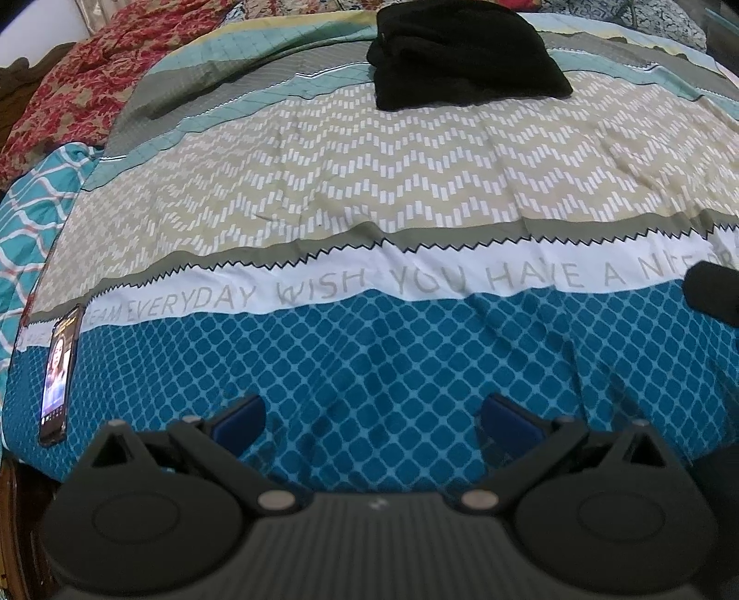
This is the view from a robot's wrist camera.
> the depth at the point at x=409, y=41 (mm)? No need to be exact. Use a full sentence.
Relative to the camera, the point at x=409, y=41 sits at a depth of 266 mm.
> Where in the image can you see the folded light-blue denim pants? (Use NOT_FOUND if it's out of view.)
NOT_FOUND
> What is the distance between the camera and the bed seen at x=415, y=194 (mm)? No need to be exact. Use a full sentence. (Use NOT_FOUND if it's out of view.)
From the viewpoint of this photo, the bed seen at x=415, y=194 is 242 mm away.
> Depth reading at the point at x=405, y=270 (mm)? No need to be exact. Use a full sentence.
From the viewpoint of this photo, the point at x=405, y=270 is 207 mm away.
